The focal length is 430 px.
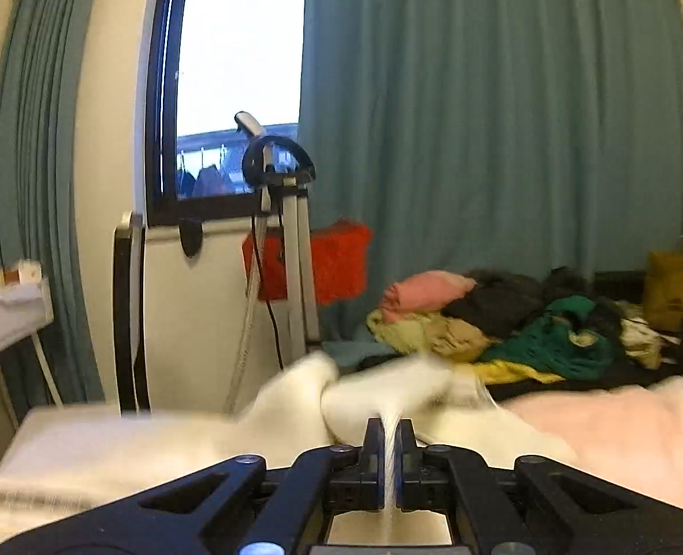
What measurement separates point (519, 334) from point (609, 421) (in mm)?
685

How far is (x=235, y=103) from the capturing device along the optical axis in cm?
165.2

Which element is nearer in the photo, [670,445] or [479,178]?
[670,445]

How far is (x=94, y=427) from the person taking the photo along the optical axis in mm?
501

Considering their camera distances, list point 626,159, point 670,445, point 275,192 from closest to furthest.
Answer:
point 670,445 → point 275,192 → point 626,159

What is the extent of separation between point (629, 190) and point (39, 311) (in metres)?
2.306

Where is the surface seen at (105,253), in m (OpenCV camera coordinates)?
(-0.973, -0.120, 1.595)

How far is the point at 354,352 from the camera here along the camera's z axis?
4.302 feet

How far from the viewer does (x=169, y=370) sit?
1652 mm

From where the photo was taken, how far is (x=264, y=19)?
5.174ft

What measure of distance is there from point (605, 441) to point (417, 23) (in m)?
1.500

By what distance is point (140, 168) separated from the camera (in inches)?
63.55

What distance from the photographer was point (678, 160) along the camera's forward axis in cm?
133.6

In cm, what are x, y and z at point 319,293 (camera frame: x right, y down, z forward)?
(-6.2, 4.5, 119.9)

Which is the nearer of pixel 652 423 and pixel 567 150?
pixel 652 423

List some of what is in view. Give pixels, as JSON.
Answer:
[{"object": "window", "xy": [235, 68]}, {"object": "cream garment", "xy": [385, 396]}]

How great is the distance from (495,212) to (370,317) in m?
0.596

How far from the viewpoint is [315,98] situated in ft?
4.695
